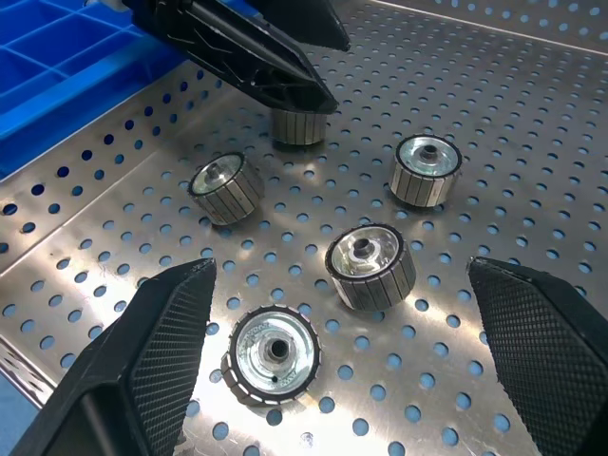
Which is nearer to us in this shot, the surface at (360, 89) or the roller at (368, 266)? The roller at (368, 266).
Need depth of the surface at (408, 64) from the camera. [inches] Approx. 12.7 inches.
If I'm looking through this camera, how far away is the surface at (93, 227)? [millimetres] Approx. 223 millimetres.
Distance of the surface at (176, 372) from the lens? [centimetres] Approx. 7.3 centimetres.
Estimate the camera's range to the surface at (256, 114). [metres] Approx. 0.285 metres.
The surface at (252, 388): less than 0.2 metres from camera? Yes.
